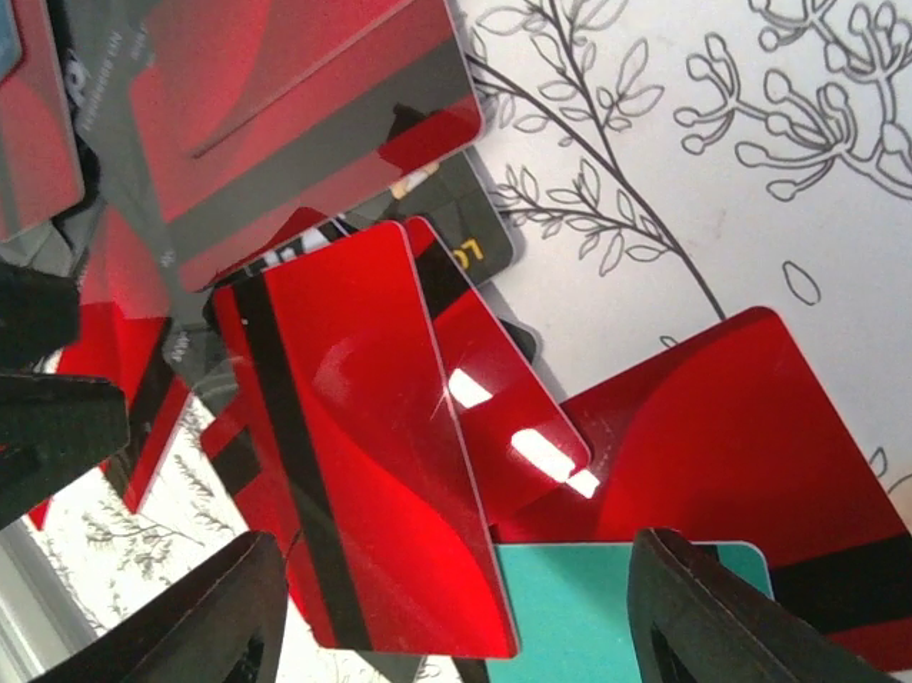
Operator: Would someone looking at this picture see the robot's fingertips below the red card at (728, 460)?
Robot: Yes.
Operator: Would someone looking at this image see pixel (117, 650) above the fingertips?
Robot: No.
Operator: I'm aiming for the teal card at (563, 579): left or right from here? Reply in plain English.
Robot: It's right for the teal card at (563, 579).
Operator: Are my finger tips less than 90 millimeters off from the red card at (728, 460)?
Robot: yes
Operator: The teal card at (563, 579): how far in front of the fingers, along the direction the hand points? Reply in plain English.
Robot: The teal card at (563, 579): 9 millimeters.
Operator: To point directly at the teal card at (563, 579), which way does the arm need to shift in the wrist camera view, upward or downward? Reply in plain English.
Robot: Down, in the camera frame.
